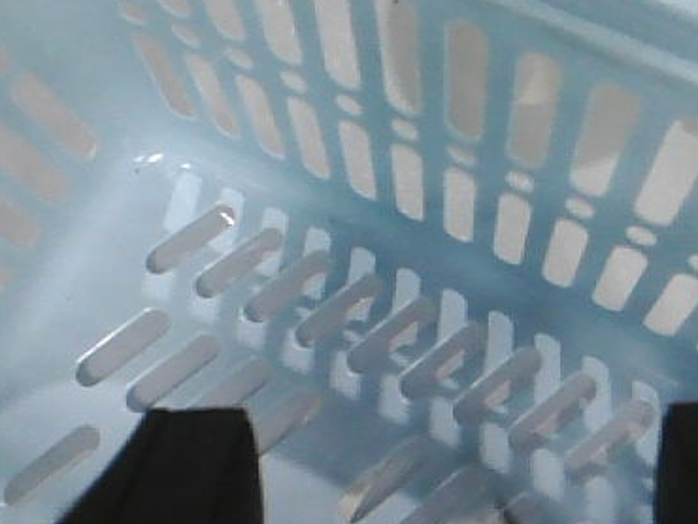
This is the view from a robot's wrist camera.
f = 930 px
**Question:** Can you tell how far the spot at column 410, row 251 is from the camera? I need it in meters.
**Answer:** 0.355 meters or so.

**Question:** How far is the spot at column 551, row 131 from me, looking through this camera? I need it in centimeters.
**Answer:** Looks like 23.5 centimeters.

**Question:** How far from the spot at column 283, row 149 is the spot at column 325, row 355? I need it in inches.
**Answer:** Roughly 3.1 inches.

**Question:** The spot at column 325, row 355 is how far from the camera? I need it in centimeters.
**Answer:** About 35.1 centimeters from the camera.

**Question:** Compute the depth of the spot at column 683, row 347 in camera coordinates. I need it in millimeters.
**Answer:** About 317 millimeters from the camera.

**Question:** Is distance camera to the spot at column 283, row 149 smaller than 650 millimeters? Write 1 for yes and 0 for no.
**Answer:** 1

